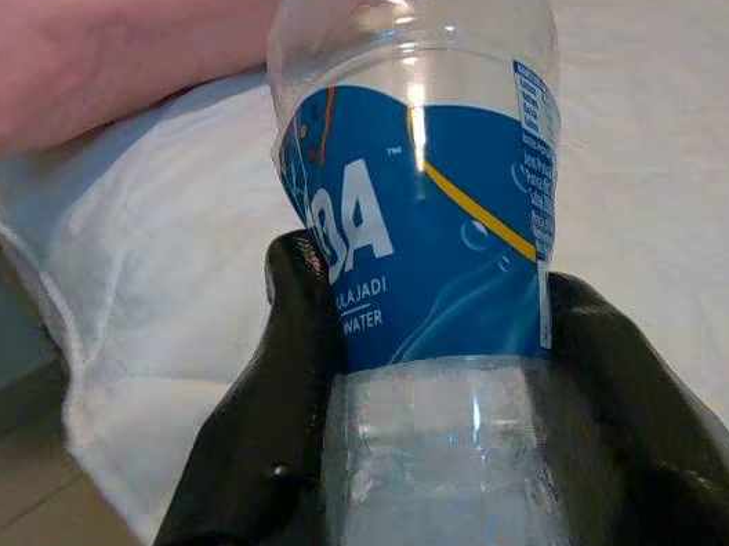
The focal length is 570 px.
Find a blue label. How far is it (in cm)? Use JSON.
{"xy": [424, 201], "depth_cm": 7.8}
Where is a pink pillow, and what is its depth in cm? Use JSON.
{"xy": [86, 18], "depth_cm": 37.9}
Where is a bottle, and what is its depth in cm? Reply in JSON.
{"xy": [414, 42], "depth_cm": 9.1}
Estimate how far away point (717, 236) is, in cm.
30.9
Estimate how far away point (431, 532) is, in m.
0.069
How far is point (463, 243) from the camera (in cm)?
7.6
